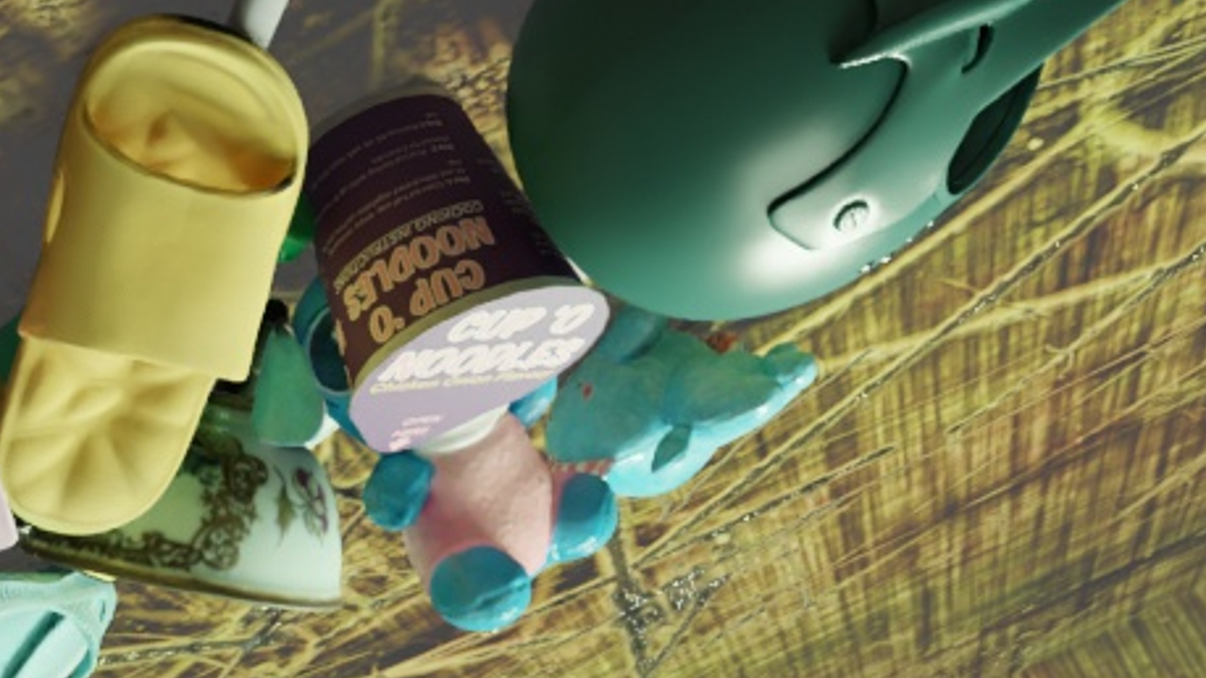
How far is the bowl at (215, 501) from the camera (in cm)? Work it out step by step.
Opposite edges: (24, 533), (343, 586)
Physical size ≈ 15.8 cm
Size in the image = √((343 - 24)² + (586 - 533)²) = 323 px
Focal length ≈ 2410 px
Depth = focal length · physical size / size in the image = 2410 · 15.8 / 323 = 117.9 cm
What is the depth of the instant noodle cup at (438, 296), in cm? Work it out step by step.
Opposite edges: (317, 139), (517, 400)
Physical size ≈ 14.7 cm
Size in the image = √((517 - 317)² + (400 - 139)²) = 329 px
Depth = focal length · physical size / size in the image = 2410 · 14.7 / 329 = 107.7 cm
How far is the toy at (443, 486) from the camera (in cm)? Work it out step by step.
Opposite edges: (318, 276), (556, 567)
Physical size ≈ 18.4 cm
Size in the image = √((556 - 318)² + (567 - 276)²) = 376 px
Depth = focal length · physical size / size in the image = 2410 · 18.4 / 376 = 117.9 cm
